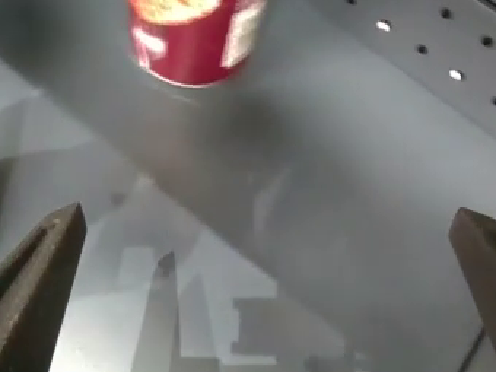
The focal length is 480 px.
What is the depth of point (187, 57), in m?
0.243
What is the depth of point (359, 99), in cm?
28.7
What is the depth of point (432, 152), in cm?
28.0
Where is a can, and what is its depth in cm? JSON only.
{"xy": [196, 10], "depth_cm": 22.0}
